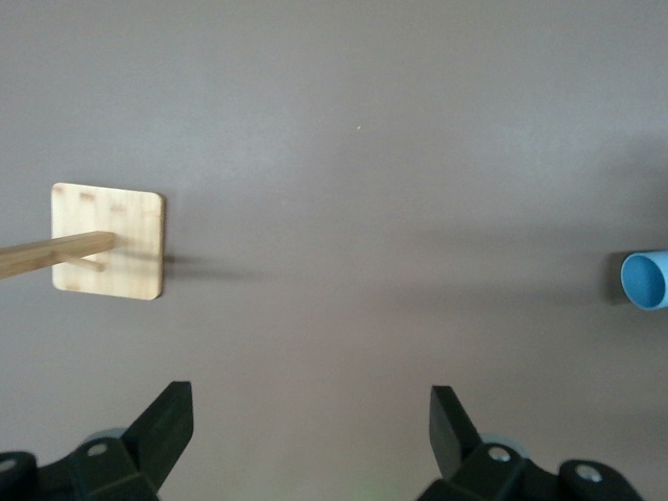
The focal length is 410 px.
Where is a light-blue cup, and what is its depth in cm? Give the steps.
Pixel: (643, 268)
Opposite edges: (644, 253), (644, 309)
Span in pixels = 309 - 253 = 56 px
True span ≈ 7.6 cm
Distance = focal length * true span / span in pixels = 410 * 7.6 / 56 = 55.6 cm
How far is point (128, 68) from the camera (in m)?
0.556
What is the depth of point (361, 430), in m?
0.632
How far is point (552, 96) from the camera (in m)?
0.547
